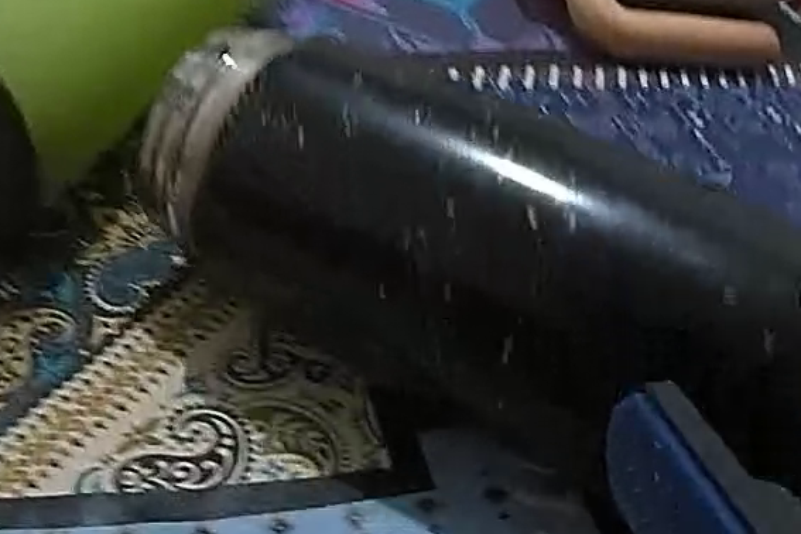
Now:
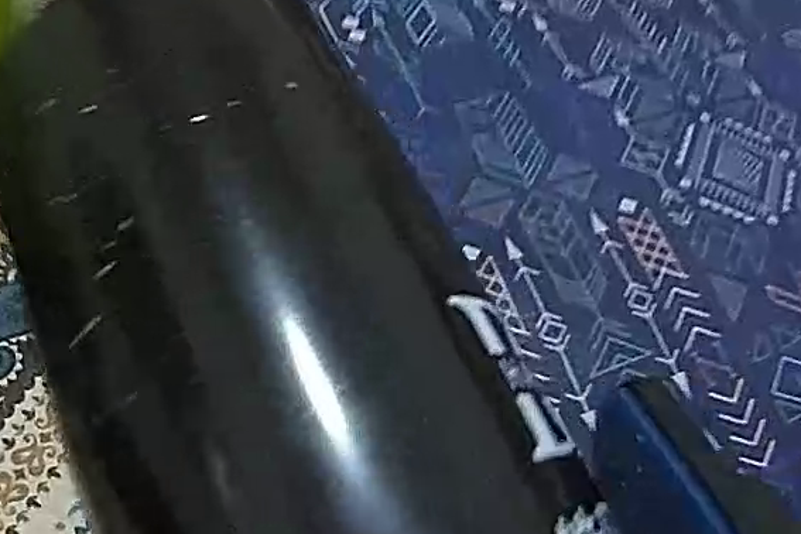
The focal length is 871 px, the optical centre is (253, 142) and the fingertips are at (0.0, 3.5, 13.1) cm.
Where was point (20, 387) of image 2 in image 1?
[143, 313]
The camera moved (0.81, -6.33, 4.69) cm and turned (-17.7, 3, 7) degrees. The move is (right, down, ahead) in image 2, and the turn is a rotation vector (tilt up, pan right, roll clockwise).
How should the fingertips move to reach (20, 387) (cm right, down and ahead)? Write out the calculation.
Same point in image 1: (143, 313)
Lens distortion: noticeable, but triangulation still works here
Without the rotation = (143, 313) rotated by (17.7, -3, -7) degrees = (103, 57)
Disparity in y = 57 - 387 = -330 px
Pixels from centre = 57 - 142 = -85 px
Depth = (focal length * move down - pixels from centre * move ahead) / disparity = (871 * (-6.33) - (-85) * 4.69) / (-330) = (-5513.43 - (-398.65)) / (-330) = -5114.78 / (-330) = 15.5 cm
Right of the camera ≈ -4.4 cm
Down from the camera ≈ 4.6 cm
From the fingertips = (right, down, depth) - fingertips = (-4.4, 4.6, 15.5) - (0.0, 3.5, 13.1) = (-4.4, 1.1, 2.4) cm
Between the fingers? no
